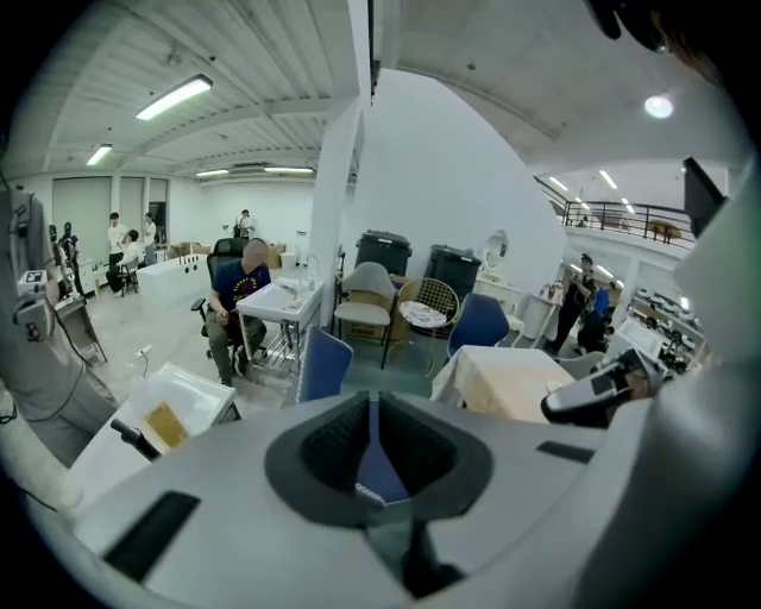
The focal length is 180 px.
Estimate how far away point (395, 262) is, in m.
1.81
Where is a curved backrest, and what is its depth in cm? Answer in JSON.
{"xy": [482, 324], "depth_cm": 104.8}
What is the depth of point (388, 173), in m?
2.07
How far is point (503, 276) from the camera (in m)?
2.48
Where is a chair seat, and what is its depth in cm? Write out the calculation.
Position in the image: (350, 312)
Endpoints: (336, 308), (389, 317)
Size in pixels = √((389 - 336)² + (317 - 308)²) = 54 px
True size ≈ 41.7 cm
Distance from the camera = focal length · true size / size in pixels = 180 · 41.7 / 54 = 139.0 cm
